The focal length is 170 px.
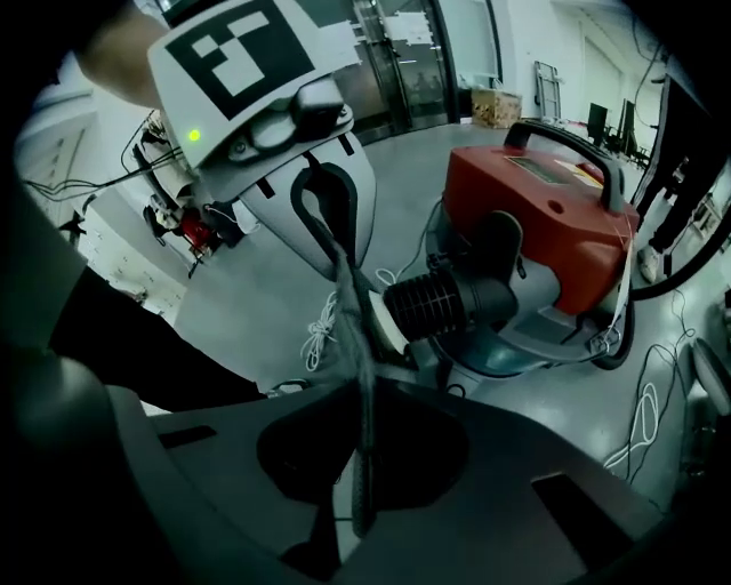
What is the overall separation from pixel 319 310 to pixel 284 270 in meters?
0.402

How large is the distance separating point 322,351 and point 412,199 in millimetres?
925

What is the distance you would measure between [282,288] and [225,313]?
0.511 m

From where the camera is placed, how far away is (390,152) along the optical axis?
1.429m

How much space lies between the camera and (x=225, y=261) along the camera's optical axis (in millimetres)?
1314

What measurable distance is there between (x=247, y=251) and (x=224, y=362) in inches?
34.92

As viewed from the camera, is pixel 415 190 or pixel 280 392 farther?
pixel 415 190

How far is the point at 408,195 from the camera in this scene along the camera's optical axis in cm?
94.9

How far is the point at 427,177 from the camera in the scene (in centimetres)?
100.9

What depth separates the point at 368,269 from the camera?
0.737 m

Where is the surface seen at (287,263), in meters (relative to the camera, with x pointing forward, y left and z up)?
(0.950, 0.479, 0.174)

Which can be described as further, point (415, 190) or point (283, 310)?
point (415, 190)

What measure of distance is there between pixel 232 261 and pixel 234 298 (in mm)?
514

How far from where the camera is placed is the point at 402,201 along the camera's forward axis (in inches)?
36.61

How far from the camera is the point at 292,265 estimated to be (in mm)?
923

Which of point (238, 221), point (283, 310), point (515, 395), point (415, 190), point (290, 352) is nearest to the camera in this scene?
point (515, 395)

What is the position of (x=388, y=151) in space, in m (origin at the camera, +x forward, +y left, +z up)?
(1.460, -0.202, 1.438)

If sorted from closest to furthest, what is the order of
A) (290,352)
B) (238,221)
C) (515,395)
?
(515,395) → (290,352) → (238,221)

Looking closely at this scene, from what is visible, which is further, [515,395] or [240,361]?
[240,361]

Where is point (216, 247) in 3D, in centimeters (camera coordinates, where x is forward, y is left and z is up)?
(156.2, 174.3, 52.2)

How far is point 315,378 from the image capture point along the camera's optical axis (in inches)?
22.31

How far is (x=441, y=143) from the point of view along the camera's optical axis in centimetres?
131.2

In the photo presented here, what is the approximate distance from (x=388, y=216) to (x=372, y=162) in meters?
0.933
